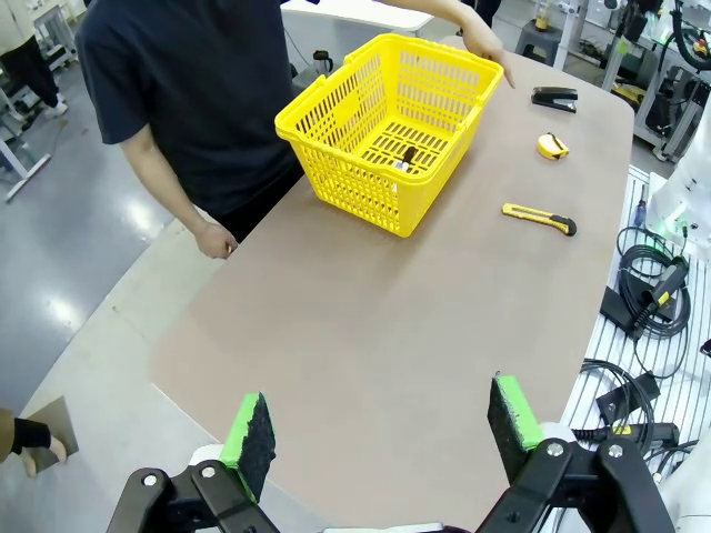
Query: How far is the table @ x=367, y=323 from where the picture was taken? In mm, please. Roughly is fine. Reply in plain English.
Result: The camera's distance to the table @ x=367, y=323 comes out to 602 millimeters.
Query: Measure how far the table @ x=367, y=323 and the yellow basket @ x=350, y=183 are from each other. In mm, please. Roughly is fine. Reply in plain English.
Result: Measured in 3D, the distance from the table @ x=367, y=323 to the yellow basket @ x=350, y=183 is 212 millimeters.
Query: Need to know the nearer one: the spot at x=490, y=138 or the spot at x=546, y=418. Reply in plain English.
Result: Between the spot at x=490, y=138 and the spot at x=546, y=418, the one more in the foreground is the spot at x=546, y=418.
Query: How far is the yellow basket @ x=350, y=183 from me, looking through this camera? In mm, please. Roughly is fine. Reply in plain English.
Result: The yellow basket @ x=350, y=183 has a depth from the camera of 595 millimeters.
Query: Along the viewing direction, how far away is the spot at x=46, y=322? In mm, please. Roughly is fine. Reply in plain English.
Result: The estimated depth of the spot at x=46, y=322 from the camera is 1642 millimeters.
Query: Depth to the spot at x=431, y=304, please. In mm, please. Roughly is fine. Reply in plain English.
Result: As far as I can tell, the spot at x=431, y=304 is 611 millimeters from the camera.
